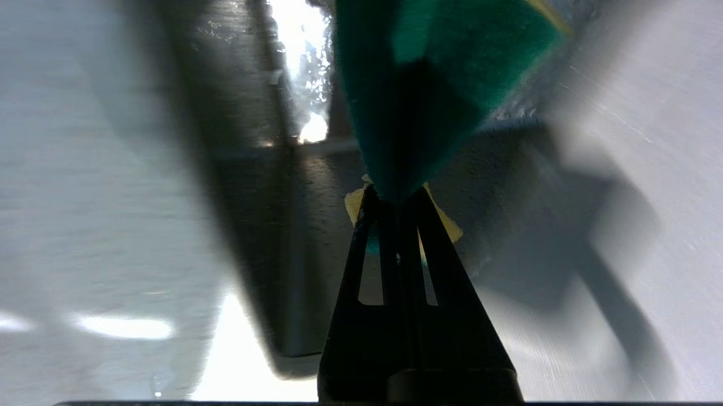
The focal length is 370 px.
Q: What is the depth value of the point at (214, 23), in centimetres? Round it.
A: 22 cm
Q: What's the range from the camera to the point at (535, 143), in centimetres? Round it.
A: 34 cm
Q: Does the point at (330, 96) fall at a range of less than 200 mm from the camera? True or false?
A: false
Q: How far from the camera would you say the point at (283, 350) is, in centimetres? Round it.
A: 20 cm
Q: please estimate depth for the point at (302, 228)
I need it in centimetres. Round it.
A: 26 cm
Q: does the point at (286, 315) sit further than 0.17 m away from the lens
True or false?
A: true
